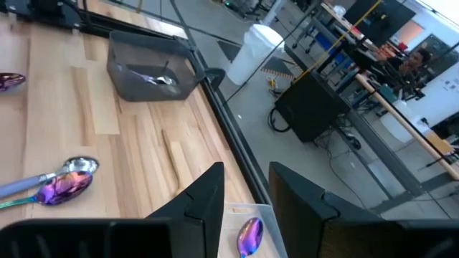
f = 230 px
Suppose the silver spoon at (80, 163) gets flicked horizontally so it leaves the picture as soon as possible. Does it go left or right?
Left
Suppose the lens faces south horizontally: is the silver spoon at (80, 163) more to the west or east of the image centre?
East
